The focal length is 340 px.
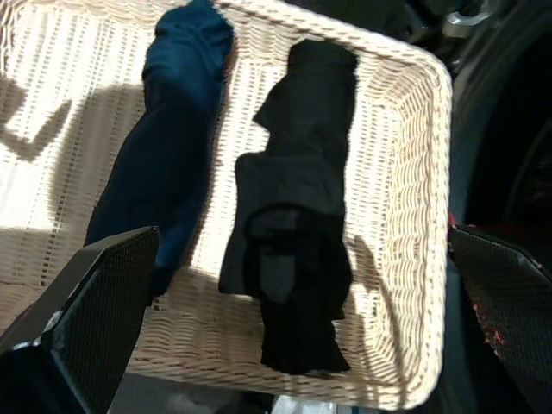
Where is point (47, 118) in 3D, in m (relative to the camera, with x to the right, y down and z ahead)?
(-0.218, -0.085, 0.322)

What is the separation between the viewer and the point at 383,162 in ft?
1.180

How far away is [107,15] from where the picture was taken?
0.339 metres

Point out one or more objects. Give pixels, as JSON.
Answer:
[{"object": "black roll", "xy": [297, 234]}, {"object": "basket", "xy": [413, 172]}]

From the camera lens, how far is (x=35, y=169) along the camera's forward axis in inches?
12.44

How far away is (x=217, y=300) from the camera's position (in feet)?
1.025

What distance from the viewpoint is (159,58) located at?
0.297 metres

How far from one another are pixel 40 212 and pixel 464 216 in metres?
0.404

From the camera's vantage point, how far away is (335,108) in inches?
11.93

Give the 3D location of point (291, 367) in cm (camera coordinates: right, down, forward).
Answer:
(1.4, 13.1, 27.4)

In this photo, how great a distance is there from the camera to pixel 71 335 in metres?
0.062

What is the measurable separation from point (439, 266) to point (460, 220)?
0.065 metres

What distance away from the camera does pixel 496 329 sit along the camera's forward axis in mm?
85

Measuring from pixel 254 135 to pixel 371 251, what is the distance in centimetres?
16.8

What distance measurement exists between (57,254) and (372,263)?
0.300m
